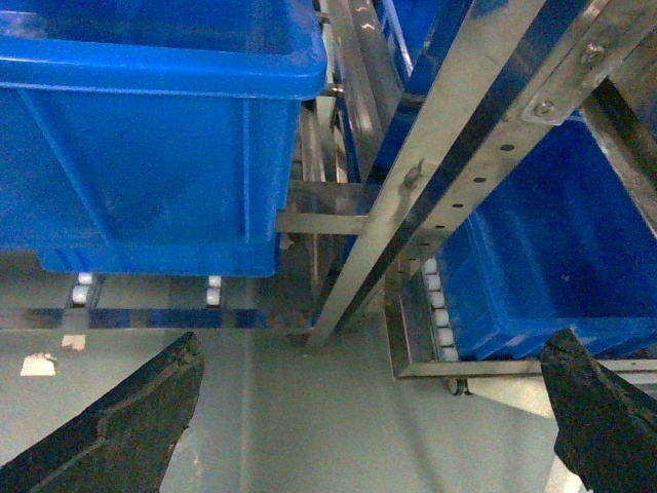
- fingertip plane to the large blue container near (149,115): 133 mm.
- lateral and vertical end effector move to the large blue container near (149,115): 104 mm left, then 28 mm up.
